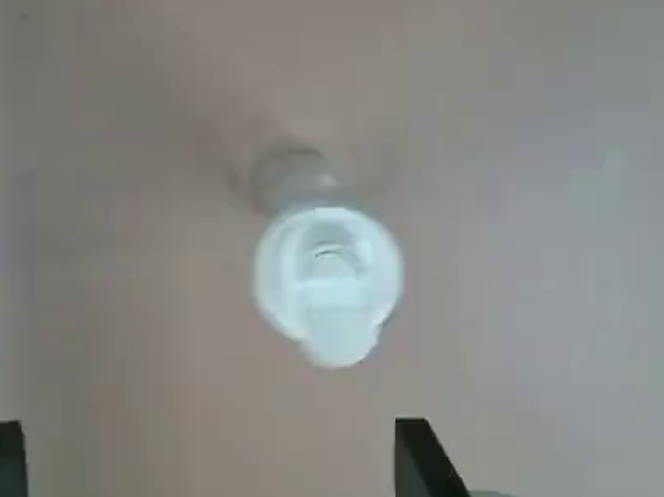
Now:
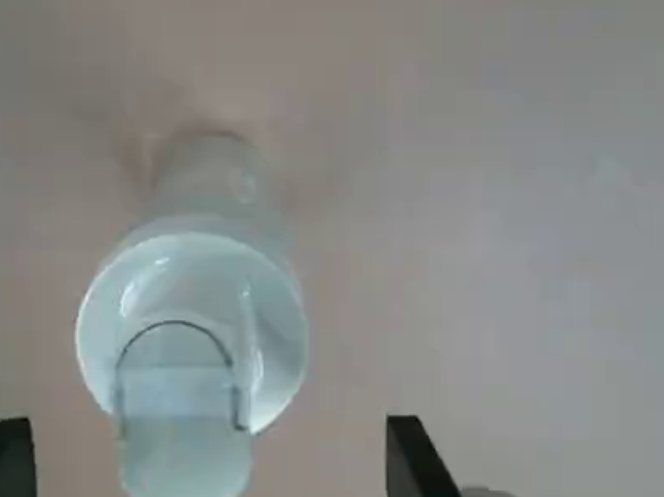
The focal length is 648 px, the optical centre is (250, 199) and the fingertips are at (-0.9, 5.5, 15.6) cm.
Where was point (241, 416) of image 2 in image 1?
[371, 309]
